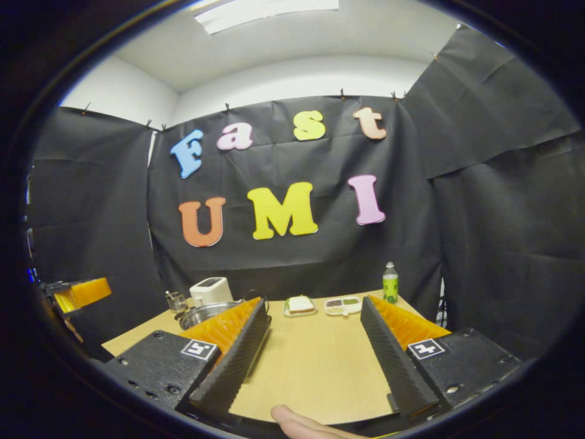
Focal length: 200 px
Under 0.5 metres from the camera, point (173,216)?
no
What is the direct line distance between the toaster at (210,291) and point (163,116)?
1.595 metres
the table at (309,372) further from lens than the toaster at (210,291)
no
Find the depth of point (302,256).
1.042 metres
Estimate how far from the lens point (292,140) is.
1.107 metres
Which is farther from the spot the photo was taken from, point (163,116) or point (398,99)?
point (163,116)
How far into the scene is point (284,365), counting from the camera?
0.405 metres
